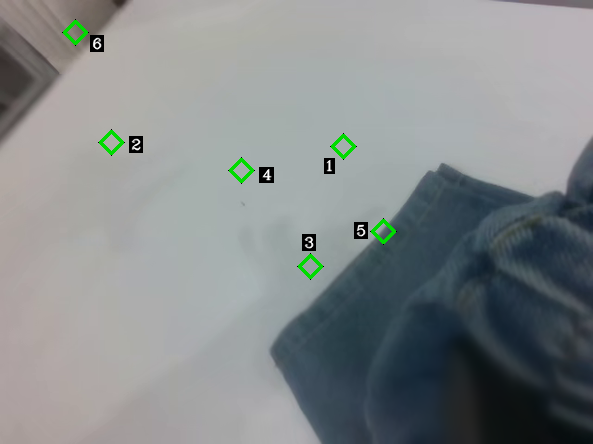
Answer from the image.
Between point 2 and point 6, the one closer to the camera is point 2.
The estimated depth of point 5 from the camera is 416 millimeters.
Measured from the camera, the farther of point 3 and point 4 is point 4.
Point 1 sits 479 millimeters from the camera.
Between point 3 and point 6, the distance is 754 millimeters.
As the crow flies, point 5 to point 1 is 99 millimeters.
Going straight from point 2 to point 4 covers 201 millimeters.
